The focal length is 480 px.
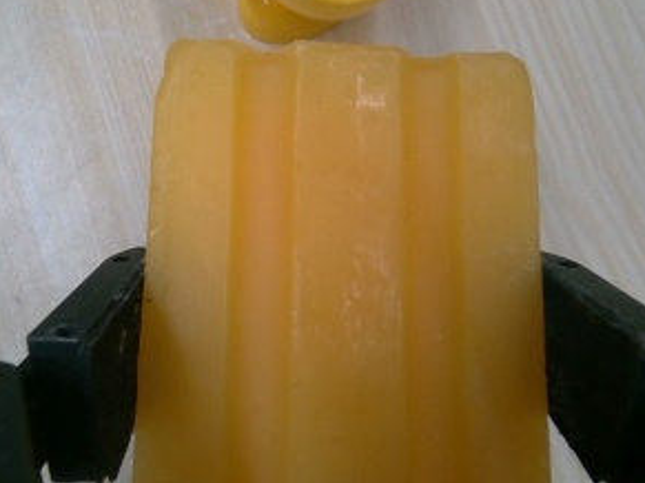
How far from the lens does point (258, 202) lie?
8.1 centimetres

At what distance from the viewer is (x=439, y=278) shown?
82 millimetres

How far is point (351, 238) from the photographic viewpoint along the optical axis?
0.080m

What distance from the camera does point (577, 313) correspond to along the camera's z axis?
0.257 ft

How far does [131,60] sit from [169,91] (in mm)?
102

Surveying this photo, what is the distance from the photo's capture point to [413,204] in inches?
3.25

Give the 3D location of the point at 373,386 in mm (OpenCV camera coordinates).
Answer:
(8, 23, 79)

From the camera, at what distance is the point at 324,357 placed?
0.078m

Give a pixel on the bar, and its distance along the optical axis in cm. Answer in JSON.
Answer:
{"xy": [346, 249], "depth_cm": 8.0}

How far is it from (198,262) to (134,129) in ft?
0.347

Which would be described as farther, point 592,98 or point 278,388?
point 592,98

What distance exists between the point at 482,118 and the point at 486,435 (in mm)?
53

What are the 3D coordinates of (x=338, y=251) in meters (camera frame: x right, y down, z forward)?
(0.002, 0.002, 0.080)

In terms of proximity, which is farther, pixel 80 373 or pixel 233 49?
pixel 233 49

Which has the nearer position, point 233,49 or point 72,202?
point 233,49

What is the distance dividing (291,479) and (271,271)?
33 mm

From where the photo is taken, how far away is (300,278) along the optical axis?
79 mm

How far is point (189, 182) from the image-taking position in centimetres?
8.1
